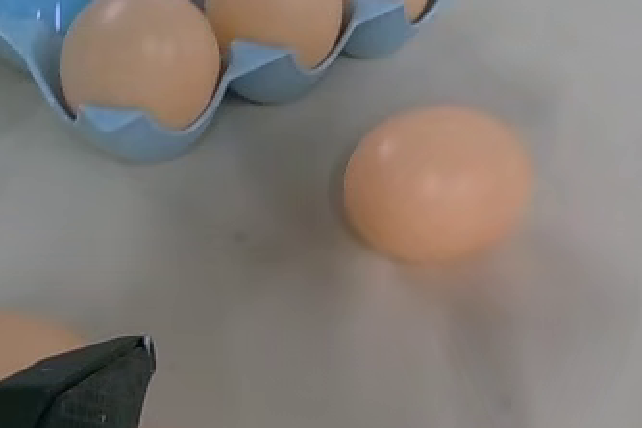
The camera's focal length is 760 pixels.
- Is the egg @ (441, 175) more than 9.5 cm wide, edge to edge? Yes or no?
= No
